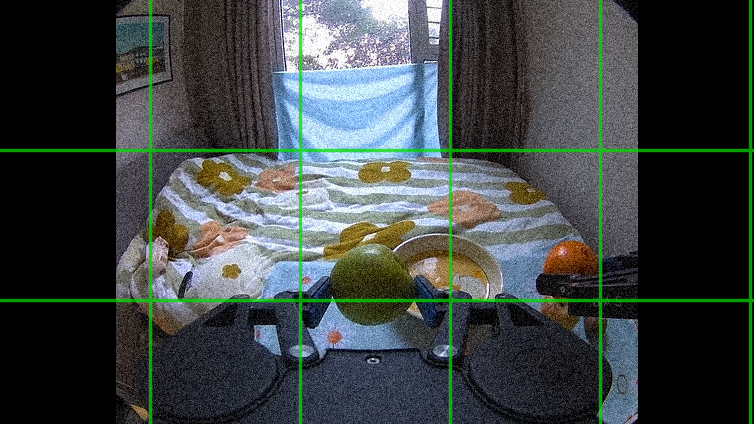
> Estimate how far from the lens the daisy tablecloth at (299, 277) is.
433 millimeters
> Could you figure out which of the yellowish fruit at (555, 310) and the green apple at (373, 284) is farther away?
the yellowish fruit
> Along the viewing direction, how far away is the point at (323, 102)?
1463 millimeters
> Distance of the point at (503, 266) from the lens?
423 millimeters
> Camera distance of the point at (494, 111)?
1295 millimeters
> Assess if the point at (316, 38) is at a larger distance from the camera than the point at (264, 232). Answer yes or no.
yes
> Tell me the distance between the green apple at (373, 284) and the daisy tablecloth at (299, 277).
340 millimeters
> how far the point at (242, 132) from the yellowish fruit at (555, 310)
1771 millimeters
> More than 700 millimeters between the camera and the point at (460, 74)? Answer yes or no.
yes
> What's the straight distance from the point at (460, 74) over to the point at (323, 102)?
908 millimeters
